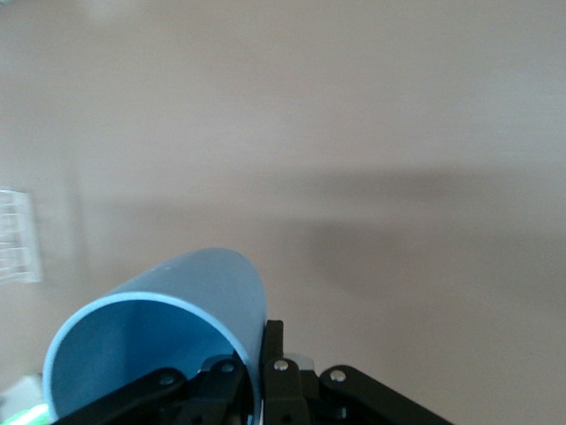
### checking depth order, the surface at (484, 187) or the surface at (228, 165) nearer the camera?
surface at (484, 187)

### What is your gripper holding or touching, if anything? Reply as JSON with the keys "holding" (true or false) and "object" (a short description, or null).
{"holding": true, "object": "light blue cup"}

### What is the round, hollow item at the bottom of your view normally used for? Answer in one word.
Drinking

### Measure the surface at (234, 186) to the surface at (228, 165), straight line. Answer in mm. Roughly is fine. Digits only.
31

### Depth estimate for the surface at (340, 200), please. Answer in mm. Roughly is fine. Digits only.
395

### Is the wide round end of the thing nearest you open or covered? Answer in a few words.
Open, with no lid

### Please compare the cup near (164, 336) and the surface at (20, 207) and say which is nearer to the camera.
cup near (164, 336)

